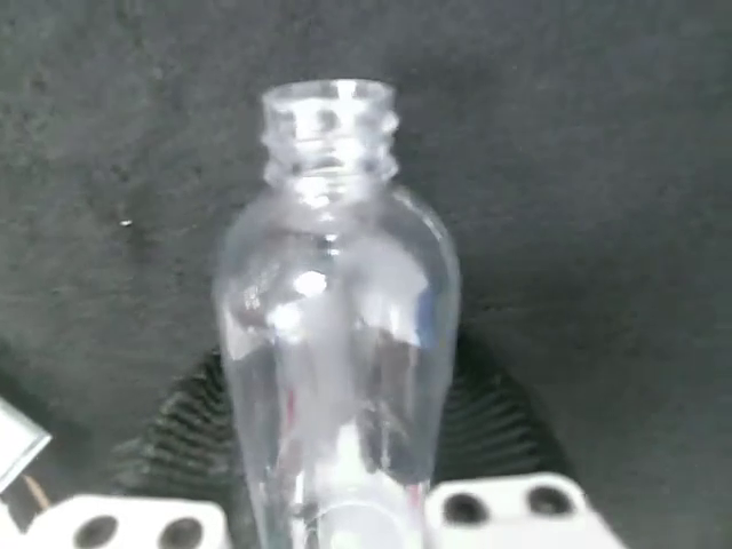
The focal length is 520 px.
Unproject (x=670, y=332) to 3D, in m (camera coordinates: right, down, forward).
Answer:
(0.073, 0.015, 0.122)

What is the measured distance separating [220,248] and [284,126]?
0.034 m

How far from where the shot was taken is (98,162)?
0.362ft

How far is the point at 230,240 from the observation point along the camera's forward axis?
11.2cm

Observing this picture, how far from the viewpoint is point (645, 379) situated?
0.422ft

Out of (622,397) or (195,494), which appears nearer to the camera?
(195,494)

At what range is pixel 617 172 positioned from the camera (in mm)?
105

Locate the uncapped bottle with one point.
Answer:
[333, 333]

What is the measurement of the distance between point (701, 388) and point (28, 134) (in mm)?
165

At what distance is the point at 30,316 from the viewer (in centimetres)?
13.0

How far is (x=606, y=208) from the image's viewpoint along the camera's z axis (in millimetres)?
108

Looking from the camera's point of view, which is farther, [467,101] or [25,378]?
[25,378]

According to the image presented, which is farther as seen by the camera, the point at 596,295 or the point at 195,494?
the point at 596,295

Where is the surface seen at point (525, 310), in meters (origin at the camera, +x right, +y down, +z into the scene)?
(0.039, 0.010, 0.121)

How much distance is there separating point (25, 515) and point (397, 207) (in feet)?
0.526

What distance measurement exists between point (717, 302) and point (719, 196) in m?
0.026

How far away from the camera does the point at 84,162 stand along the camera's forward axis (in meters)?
0.111

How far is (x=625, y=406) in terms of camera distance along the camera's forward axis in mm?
133
